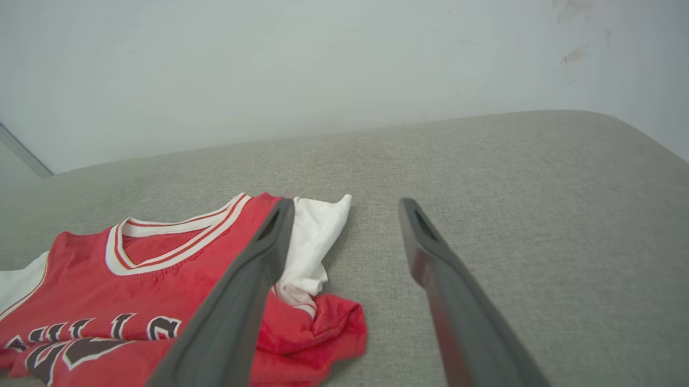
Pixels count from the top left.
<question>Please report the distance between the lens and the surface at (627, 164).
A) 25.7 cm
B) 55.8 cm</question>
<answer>A) 25.7 cm</answer>
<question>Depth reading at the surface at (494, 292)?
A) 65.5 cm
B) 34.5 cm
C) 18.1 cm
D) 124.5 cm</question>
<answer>C) 18.1 cm</answer>
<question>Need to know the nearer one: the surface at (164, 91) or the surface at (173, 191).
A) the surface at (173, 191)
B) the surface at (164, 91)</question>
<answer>A) the surface at (173, 191)</answer>
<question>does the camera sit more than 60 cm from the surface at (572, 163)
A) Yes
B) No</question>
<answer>B) No</answer>
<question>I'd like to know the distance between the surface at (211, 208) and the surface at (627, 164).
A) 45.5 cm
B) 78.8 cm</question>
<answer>A) 45.5 cm</answer>
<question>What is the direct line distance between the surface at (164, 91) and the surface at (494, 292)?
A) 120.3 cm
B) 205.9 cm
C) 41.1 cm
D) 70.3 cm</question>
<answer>D) 70.3 cm</answer>
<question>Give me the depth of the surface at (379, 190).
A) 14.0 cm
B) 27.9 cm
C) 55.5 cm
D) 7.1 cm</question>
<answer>B) 27.9 cm</answer>
